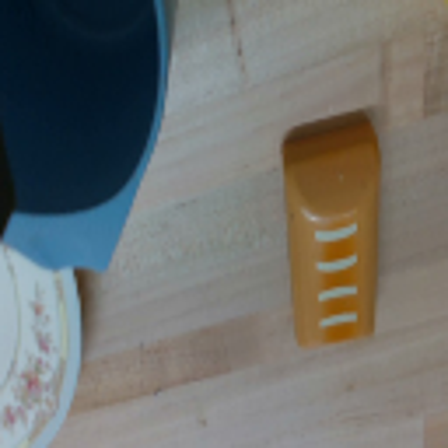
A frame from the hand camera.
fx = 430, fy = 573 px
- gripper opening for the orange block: 0.043 m
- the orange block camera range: 0.212 m
